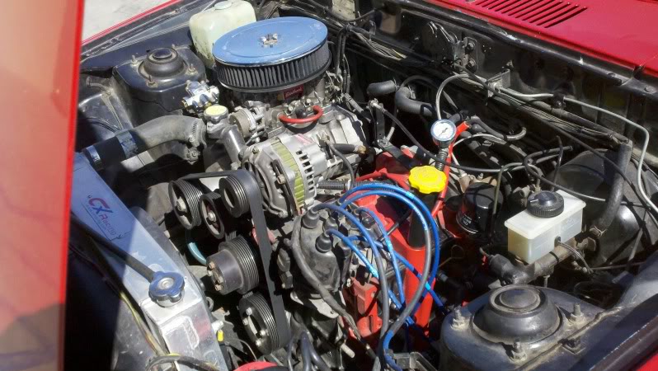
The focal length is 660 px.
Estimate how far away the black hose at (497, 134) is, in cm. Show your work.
Edge pixels: (466, 120), (526, 134)
Real span ≈ 11.5 cm
Span in the image = √((526 − 466)² + (134 − 120)²) = 62 px
Depth = focal length × real span / span in the image = 660 × 11.5 / 62 = 122.4 cm
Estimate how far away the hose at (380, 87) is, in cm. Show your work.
Edge pixels: (366, 91), (398, 86)
Real span ≈ 7.1 cm
Span in the image = √((398 − 366)² + (91 − 86)²) = 32 px
Depth = focal length × real span / span in the image = 660 × 7.1 / 32 = 146.4 cm
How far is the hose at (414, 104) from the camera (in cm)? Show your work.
Edge pixels: (398, 89), (434, 115)
Real span ≈ 9.5 cm
Span in the image = √((434 − 398)² + (115 − 89)²) = 44 px
Depth = focal length × real span / span in the image = 660 × 9.5 / 44 = 142.5 cm
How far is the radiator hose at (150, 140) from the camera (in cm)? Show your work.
Edge pixels: (83, 153), (205, 124)
Real span ≈ 24.4 cm
Span in the image = √((205 − 83)² + (153 − 124)²) = 125 px
Depth = focal length × real span / span in the image = 660 × 24.4 / 125 = 128.8 cm
